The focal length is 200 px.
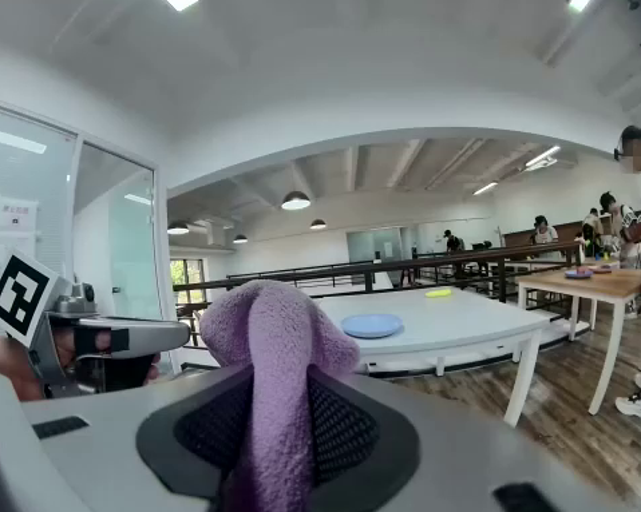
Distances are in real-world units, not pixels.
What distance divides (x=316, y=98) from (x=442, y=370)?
2881mm

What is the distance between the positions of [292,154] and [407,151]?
4460 mm

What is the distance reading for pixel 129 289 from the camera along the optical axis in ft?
5.84

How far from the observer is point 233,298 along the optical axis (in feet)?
0.37

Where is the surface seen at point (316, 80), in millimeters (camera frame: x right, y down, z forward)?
(27, -1959, 1905)

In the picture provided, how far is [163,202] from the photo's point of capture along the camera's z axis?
1957 mm

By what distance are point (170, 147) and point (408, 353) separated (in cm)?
323.7

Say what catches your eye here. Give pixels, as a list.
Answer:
- purple cloth (273, 425)

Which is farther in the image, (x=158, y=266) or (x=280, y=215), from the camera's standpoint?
(x=280, y=215)

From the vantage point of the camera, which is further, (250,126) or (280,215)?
(280,215)

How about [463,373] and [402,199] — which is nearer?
[463,373]

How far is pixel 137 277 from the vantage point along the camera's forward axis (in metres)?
1.77

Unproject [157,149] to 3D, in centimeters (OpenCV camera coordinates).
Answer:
(-198.6, -141.0, 190.0)

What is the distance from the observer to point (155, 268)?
1.78 metres

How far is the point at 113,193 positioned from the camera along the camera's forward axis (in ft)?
5.31

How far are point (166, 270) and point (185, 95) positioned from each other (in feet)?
8.32

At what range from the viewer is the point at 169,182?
6.808 feet

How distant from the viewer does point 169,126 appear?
2.06 m
